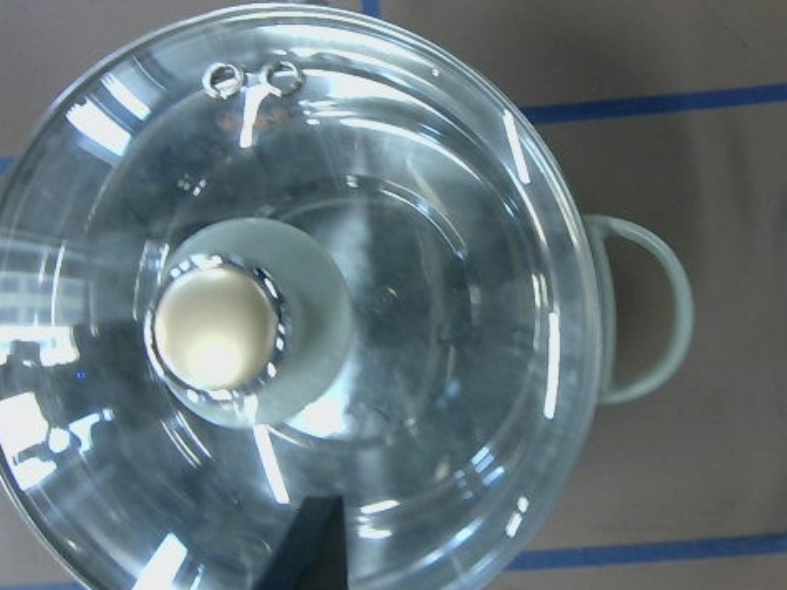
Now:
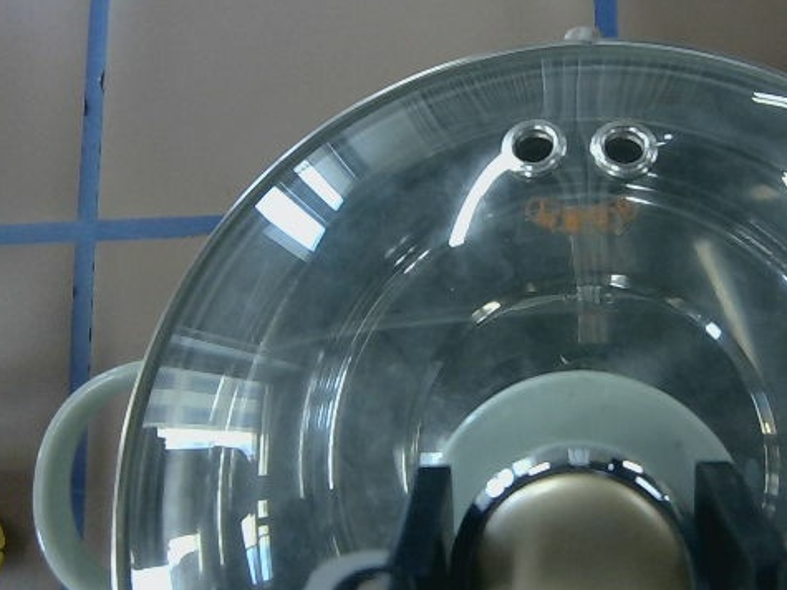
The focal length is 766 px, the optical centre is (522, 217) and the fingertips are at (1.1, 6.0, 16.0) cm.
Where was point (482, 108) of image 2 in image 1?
[191, 58]
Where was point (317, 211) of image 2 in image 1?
[90, 141]
